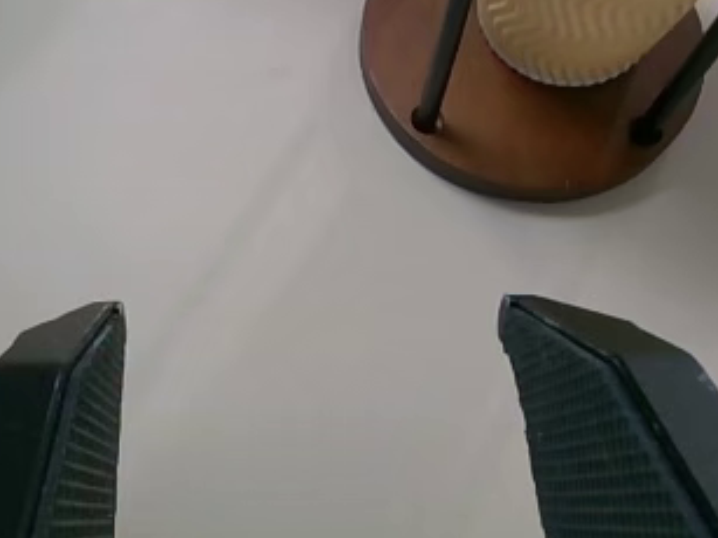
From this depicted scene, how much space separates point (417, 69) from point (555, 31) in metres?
0.05

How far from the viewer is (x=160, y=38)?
0.29 metres

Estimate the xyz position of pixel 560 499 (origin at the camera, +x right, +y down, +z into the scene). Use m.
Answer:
(0.019, 0.022, 0.094)

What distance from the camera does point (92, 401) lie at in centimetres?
8.1

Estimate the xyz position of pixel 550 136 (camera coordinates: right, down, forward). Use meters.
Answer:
(0.056, -0.040, 0.284)

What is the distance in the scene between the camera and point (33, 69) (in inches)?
11.23

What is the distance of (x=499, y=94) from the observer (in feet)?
0.94

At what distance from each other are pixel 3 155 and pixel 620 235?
191mm

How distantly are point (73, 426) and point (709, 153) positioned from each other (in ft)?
0.88

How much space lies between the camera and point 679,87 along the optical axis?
10.20 inches

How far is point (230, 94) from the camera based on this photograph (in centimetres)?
29.1

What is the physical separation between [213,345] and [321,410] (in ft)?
0.12

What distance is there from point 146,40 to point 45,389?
0.24 metres

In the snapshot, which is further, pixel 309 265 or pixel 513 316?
pixel 309 265

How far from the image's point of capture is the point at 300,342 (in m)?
0.27

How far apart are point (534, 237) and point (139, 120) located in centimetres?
12.7

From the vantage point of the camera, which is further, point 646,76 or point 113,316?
point 646,76

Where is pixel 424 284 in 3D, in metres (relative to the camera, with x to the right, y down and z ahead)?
(0.019, 0.004, 0.281)

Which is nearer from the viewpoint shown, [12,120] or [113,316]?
[113,316]

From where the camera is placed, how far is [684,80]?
0.843 feet

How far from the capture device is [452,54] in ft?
0.80
